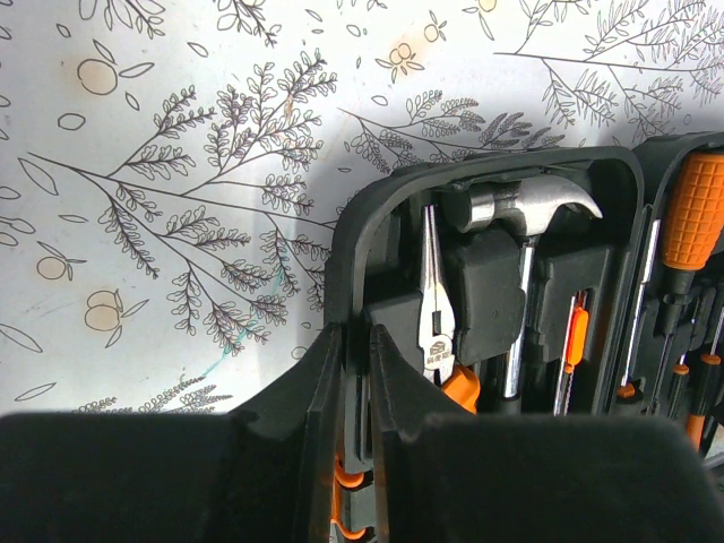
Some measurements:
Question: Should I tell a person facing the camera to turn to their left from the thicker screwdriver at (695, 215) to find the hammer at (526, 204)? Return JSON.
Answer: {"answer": "no"}

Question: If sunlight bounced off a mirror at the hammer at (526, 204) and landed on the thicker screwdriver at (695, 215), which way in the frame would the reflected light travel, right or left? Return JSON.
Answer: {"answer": "right"}

